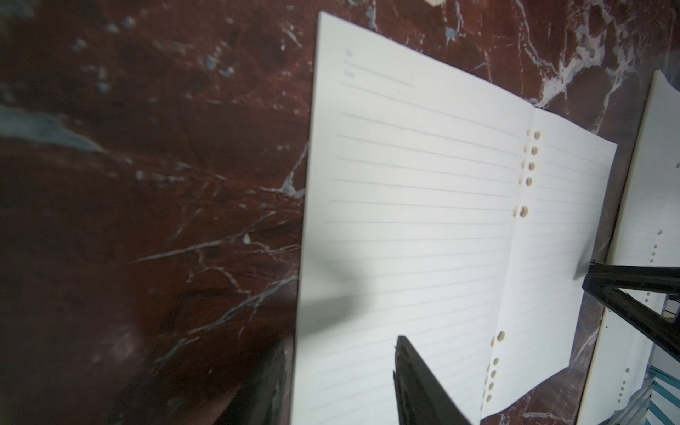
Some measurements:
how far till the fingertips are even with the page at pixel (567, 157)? ~122 millimeters.
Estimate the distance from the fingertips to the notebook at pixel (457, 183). ~99 millimeters.
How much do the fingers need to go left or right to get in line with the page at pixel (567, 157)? 180 millimeters to the right.
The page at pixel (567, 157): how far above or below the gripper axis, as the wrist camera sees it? 40 millimeters up.
